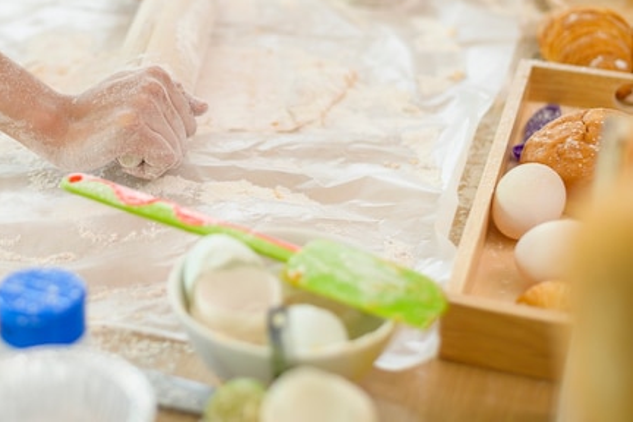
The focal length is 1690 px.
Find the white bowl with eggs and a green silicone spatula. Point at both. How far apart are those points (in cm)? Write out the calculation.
White bowl with eggs: pixel (261, 353), depth ≈ 111.9 cm
Green silicone spatula: pixel (301, 261), depth ≈ 117.1 cm
Offset in the image plane ≈ 6.4 cm
Depth offset = 117.1 − 111.9 = 5.2 cm
Straight-line distance = √(offset in the image plane² + depth offset²) = √(6.4² + 5.2²) = 8.2 cm
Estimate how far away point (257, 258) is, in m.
1.191
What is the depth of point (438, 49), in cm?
170.8
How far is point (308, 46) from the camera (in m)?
1.718
